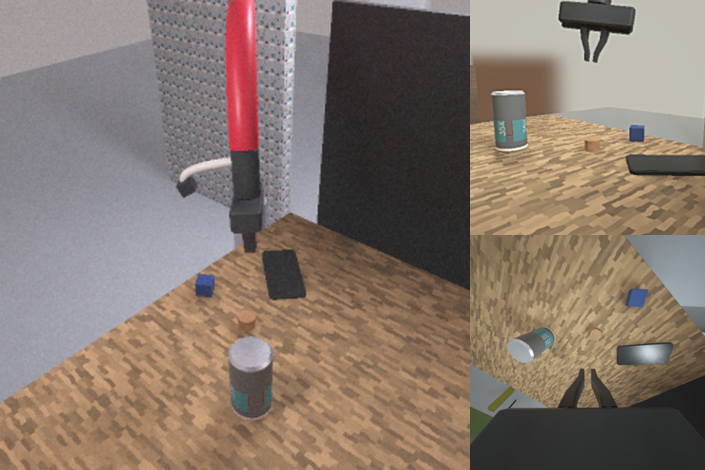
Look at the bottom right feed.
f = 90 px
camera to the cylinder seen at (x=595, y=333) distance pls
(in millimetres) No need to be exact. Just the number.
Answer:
261
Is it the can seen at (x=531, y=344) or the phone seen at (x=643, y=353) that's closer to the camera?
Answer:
can
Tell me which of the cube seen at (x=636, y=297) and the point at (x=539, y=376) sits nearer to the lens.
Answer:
cube seen at (x=636, y=297)
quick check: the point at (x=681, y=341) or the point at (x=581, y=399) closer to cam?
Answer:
point at (x=681, y=341)
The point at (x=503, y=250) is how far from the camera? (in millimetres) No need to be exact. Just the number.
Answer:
219
